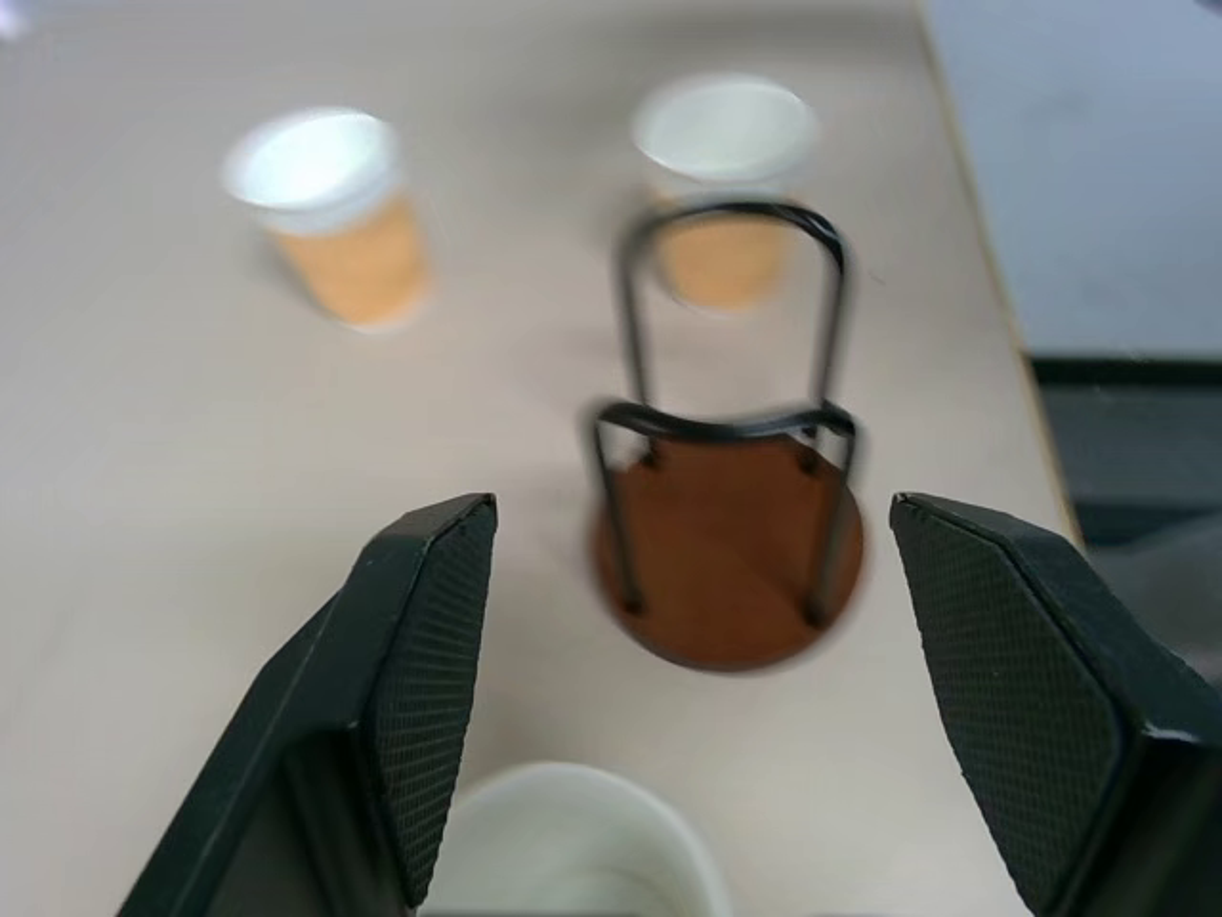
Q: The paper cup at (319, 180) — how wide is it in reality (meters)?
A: 0.069 m or so.
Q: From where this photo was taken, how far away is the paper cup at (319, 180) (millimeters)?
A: 345 mm, roughly.
